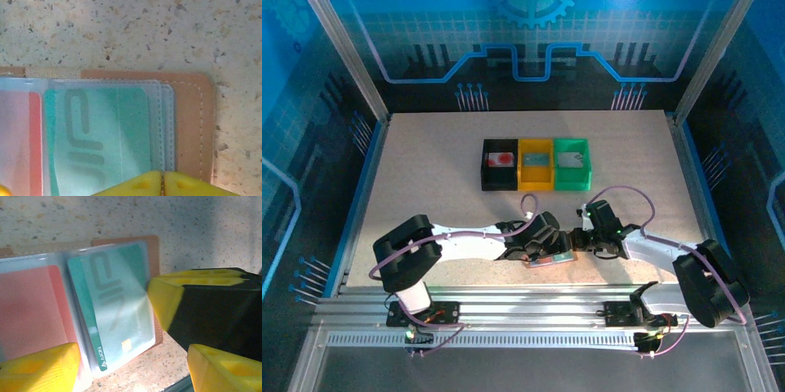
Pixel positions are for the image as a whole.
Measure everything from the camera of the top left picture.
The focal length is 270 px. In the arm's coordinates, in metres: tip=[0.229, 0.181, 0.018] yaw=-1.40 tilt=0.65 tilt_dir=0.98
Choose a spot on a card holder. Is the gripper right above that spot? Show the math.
Card holder: at (192, 117)
Where the gripper would land: (175, 175)
Error right in the image ~ 0.008 m
Error up in the image ~ 0.023 m
Image right, in the arm's axes = (cos(yaw), sin(yaw)) = (cos(-1.40), sin(-1.40)) = (0.170, -0.985)
Image up, in the arm's axes = (-sin(yaw), cos(yaw)) = (0.985, 0.170)
Move = error right * image right + error up * image up = 0.008 * (0.170, -0.985) + 0.023 * (0.985, 0.170) = (0.024, -0.004) m
New position = tip + move = (0.229, 0.181) + (0.024, -0.004) = (0.253, 0.177) m
Length of the move = sqrt(0.024**2 + (-0.004)**2) = 0.024 m
Lined up (within 0.02 m)? 0.024 >= 0.02, so no
